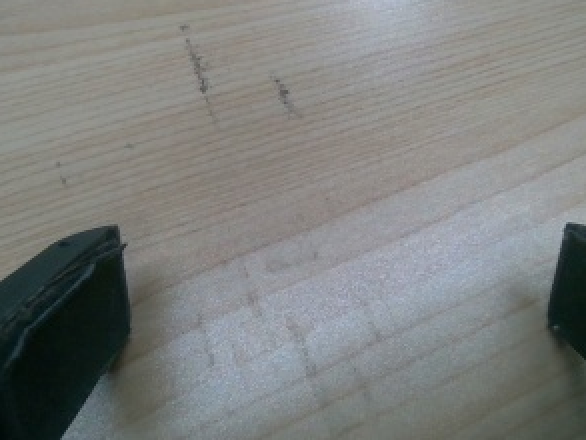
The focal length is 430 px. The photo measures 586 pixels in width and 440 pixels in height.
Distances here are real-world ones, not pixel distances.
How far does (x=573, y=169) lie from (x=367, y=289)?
6.5 cm

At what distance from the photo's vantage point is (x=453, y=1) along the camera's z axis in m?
0.141

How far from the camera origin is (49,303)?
61mm

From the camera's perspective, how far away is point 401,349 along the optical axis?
0.310ft

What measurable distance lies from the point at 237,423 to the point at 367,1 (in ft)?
0.427

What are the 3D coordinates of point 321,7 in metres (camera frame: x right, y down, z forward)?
(0.009, -0.069, 0.140)

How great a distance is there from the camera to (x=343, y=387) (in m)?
0.091

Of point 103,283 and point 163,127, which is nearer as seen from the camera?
point 103,283

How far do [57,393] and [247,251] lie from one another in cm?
5.1

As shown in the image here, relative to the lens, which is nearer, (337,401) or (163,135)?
(337,401)

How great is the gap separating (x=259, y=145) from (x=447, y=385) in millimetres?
74

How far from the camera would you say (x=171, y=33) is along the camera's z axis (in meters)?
0.135

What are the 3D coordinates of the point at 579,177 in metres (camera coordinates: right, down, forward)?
(0.075, -0.011, 0.113)

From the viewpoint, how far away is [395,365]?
0.093 meters

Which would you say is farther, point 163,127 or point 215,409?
point 163,127

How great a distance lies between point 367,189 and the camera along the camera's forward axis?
0.366 ft

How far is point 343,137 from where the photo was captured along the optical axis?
0.118 metres

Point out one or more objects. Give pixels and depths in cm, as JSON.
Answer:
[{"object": "table", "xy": [289, 107], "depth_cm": 12.3}]
